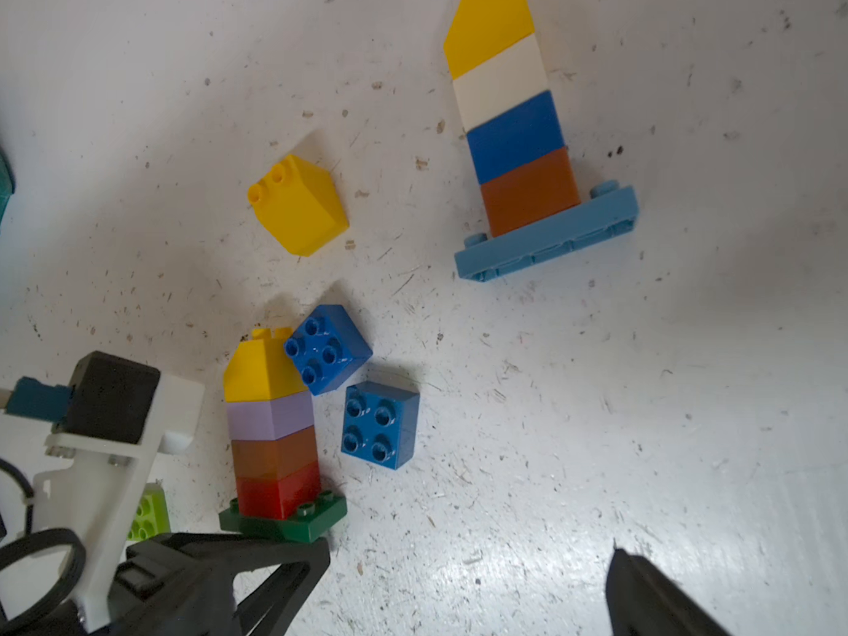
State the lateral offset of the loose yellow brick with respect to the gripper tips. Round it. Write numbers in words.
Answer:
Six centimetres left.
How deep is the loose yellow brick relative to the fingertips, in the gripper's pointing direction? Round it. Write numbers in words.
Answer:
Fifteen centimetres.
On the wrist camera, does the arm need to shift up or down to be pointed dead at the loose yellow brick?
Answer:
Up.
